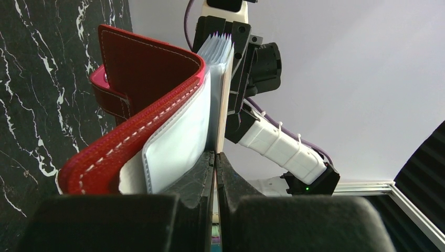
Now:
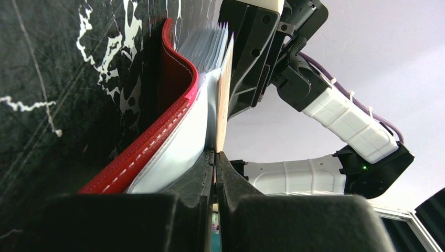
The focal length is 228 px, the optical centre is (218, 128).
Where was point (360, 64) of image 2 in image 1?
[293, 51]
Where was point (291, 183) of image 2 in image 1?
hidden
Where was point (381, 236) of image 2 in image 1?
on the gripper
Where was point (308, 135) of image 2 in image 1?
hidden
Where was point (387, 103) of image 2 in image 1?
[331, 83]
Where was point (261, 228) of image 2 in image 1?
on the gripper
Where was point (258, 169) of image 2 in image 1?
hidden
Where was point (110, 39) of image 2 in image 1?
out of view
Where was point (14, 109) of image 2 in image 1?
out of view
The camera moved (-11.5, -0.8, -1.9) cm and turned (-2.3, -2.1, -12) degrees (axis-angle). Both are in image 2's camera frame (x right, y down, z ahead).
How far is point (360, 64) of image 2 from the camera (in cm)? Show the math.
Same point in image 1: (293, 51)
Lens distortion: small
With the camera's turn undone = (293, 51) rotated by (2.3, 2.1, 12) degrees = (319, 58)
Parallax in x = 319 - 360 = -41 px
Pixels from centre = 319 - 218 = 101 px
Depth = (focal length · move right - pixels from centre · move ahead) / parallax = (228 · (-11.5) - 101 · (-1.9)) / (-41) = (-2622 - (-191.9)) / (-41) = -2430.1 / (-41) = 59.3 cm
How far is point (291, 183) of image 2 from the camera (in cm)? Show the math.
Same point in image 1: hidden, so can't triangulate
Depth ≈ 46.3 cm
